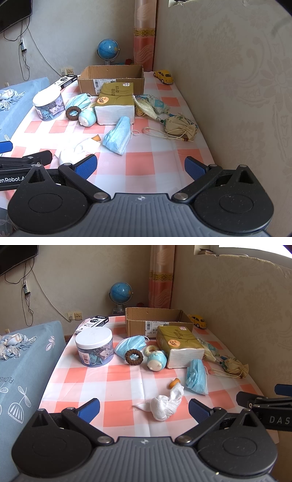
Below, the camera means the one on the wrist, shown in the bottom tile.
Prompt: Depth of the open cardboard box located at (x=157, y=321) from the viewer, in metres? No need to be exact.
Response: 0.40 m.

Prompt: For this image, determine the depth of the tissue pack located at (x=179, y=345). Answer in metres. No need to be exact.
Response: 0.31 m.

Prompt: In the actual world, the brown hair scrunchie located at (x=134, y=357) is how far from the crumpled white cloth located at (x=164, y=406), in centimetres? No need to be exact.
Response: 18 cm.

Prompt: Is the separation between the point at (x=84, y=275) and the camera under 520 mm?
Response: No.

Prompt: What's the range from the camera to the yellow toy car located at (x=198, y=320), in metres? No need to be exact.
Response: 0.55 m.

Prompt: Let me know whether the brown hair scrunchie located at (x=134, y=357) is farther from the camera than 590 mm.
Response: No.

